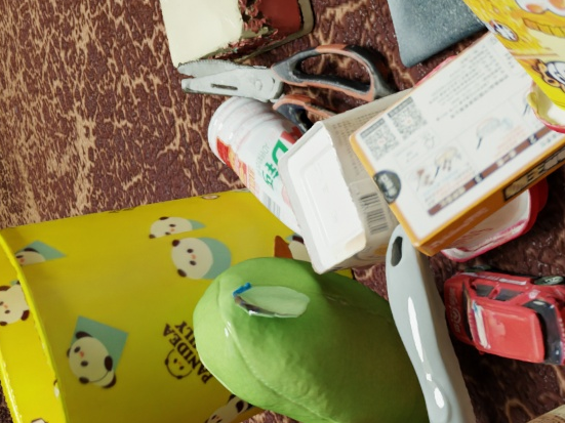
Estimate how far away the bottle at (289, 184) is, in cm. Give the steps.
Opposite edges: (216, 109), (382, 108)
True size ≈ 13.3 cm
Apparent size = sqrt((382 - 216)^2 + (109 - 108)^2) = 166 px
Focal length ≈ 940 px
Depth = focal length * true size / apparent size = 940 * 13.3 / 166 = 75.3 cm
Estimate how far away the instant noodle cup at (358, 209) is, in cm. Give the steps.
Opposite edges: (283, 184), (547, 185)
True size ≈ 15.9 cm
Apparent size = sqrt((547 - 283)^2 + (185 - 184)^2) = 264 px
Depth = focal length * true size / apparent size = 940 * 15.9 / 264 = 56.6 cm
